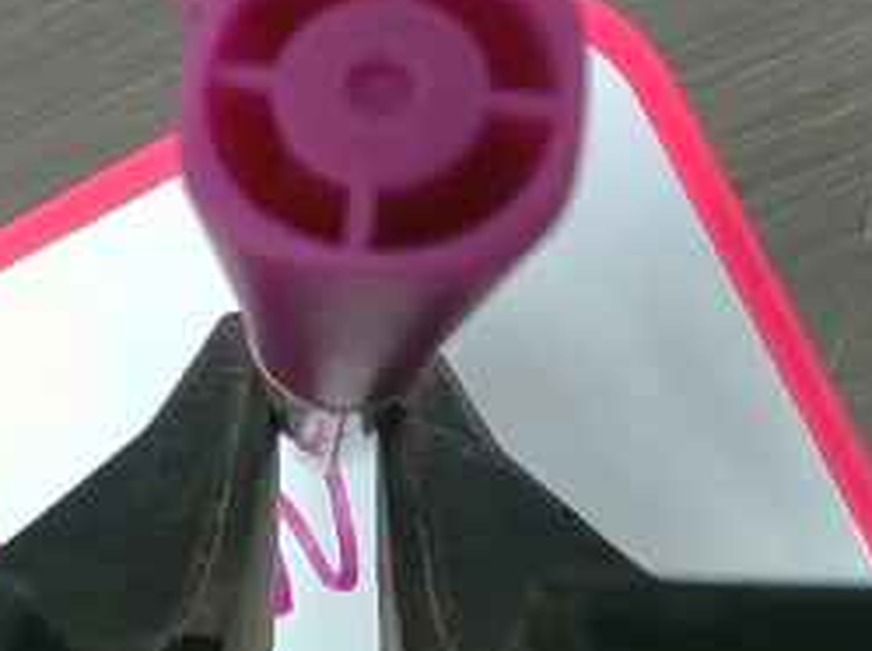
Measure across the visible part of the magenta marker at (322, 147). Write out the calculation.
Real size ~ 1.6 cm
Endpoints: (184, 156), (579, 132)
Apparent size = sqrt((579 - 184)**2 + (156 - 132)**2) = 396 px
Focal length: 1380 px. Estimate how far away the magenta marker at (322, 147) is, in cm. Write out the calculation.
Distance = focal length * real size / apparent size = 1380 * 1.6 / 396 = 5.6 cm
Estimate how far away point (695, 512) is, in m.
0.19
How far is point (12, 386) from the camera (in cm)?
20.9
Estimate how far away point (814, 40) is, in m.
0.35
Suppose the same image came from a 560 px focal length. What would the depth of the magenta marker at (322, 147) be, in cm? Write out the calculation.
Distance = focal length * real size / apparent size = 560 * 1.6 / 396 = 2.3 cm
